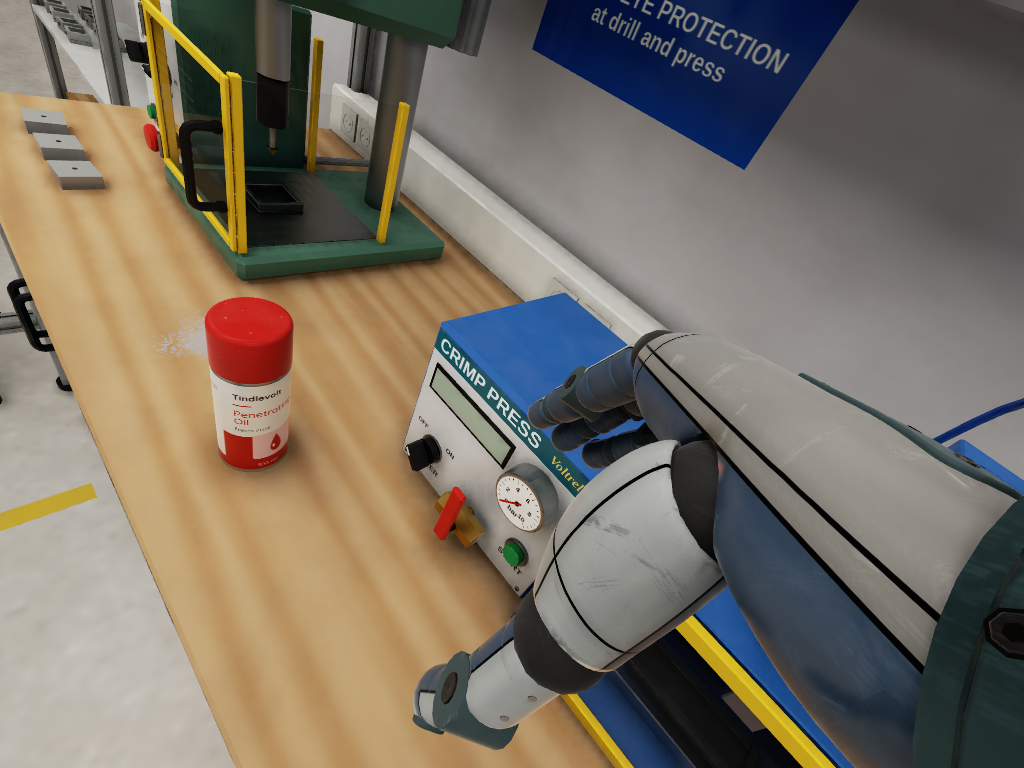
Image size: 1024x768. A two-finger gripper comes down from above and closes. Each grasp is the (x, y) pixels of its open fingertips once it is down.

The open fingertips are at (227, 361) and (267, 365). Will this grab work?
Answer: No

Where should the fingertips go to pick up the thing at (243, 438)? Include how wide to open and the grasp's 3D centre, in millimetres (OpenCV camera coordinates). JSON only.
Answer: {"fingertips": [[191, 346], [304, 348]], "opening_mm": 85, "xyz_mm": [-226, -31, 387]}

